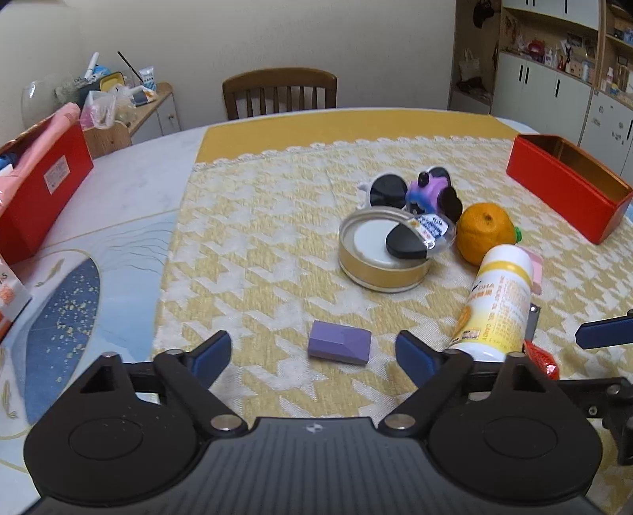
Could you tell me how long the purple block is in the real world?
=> 3.7 cm
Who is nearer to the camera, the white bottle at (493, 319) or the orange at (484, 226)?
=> The white bottle
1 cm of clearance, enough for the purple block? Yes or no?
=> No
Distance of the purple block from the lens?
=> 17.0 cm
